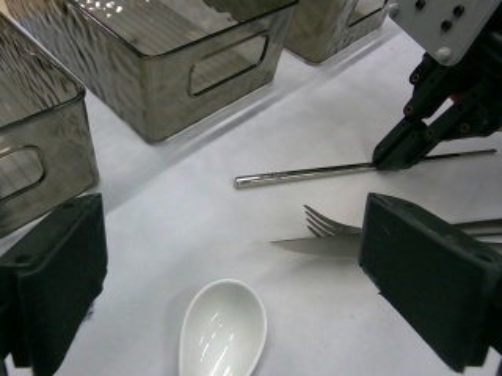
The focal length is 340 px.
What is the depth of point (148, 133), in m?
0.26
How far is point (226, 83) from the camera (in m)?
0.28
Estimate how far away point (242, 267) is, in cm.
21.1
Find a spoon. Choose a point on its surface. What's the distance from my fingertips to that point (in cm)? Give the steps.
Where the fingertips would meet: at (235, 210), depth ≈ 11.4 cm
Spoon: at (220, 329), depth ≈ 18.8 cm
Ahead = object depth - fingertip depth = 18.8 - 11.4 = 7.4 cm
Right of the fingertips ≈ -0.2 cm
Down from the fingertips ≈ 7.1 cm
Distance = √(ahead² + right² + down²) = √(7.4² + (-0.2)² + 7.1²) = 10.3 cm
